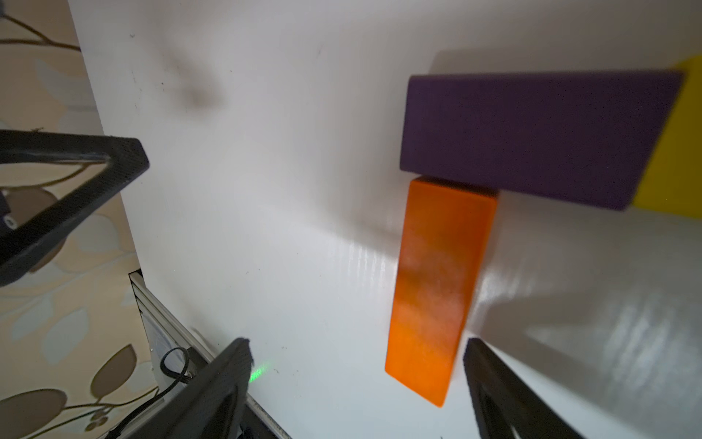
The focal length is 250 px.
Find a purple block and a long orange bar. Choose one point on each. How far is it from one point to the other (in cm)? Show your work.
Purple block: at (547, 134), depth ≈ 6.1 cm
Long orange bar: at (449, 214), depth ≈ 8.0 cm
Gap in the image plane ≈ 2.5 cm
Depth gap = 8.0 − 6.1 = 1.9 cm
Straight-line distance = √(gap in the image plane² + depth gap²) = √(2.5² + 1.9²) = 3.1 cm
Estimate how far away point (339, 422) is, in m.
0.167
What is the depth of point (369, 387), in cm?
14.2
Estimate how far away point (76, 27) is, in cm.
26.3
